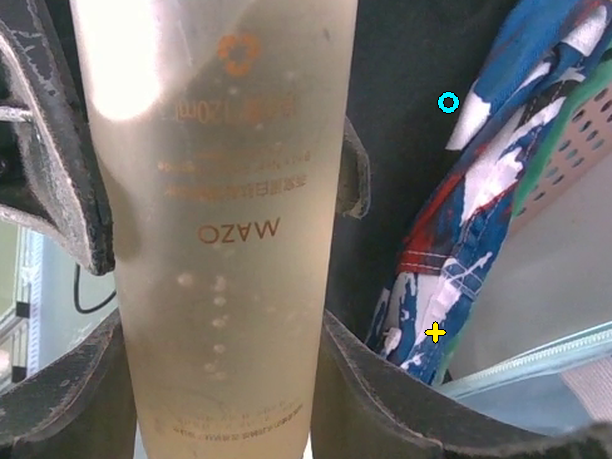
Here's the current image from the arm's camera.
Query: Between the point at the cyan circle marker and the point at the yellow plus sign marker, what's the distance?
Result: 11.5 cm
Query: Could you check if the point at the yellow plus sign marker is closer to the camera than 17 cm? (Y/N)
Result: N
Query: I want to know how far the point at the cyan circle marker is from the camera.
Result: 28.5 cm
